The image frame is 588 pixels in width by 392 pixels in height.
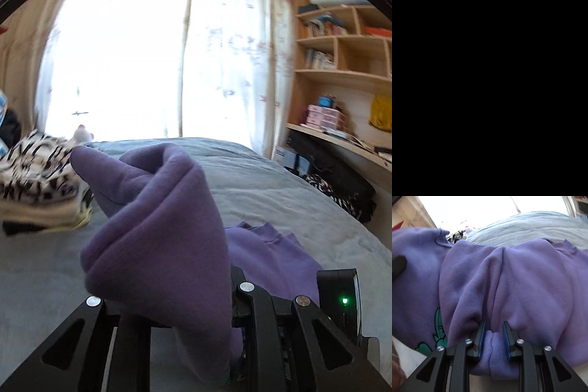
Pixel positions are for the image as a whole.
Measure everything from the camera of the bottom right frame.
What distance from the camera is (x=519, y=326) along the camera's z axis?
94mm

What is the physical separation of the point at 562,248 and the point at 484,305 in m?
0.251

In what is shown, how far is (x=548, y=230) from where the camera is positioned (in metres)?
0.281

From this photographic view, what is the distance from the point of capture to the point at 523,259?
0.128 meters

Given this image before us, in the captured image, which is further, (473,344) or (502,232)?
(502,232)

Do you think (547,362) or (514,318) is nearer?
(547,362)

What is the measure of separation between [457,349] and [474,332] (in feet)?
0.096

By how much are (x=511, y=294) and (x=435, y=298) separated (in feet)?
0.347

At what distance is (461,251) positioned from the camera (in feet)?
0.495

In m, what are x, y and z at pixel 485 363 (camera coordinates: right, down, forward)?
(-0.004, 0.058, 0.061)

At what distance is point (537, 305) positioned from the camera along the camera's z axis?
9.0 cm

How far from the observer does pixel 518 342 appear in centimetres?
7.1

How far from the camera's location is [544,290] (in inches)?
3.82

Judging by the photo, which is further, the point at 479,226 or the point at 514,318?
the point at 479,226

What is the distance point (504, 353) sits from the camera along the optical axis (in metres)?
0.073

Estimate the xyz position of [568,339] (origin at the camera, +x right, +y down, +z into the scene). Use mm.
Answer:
(97, 54, 72)

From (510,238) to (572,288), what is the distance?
14.24 inches
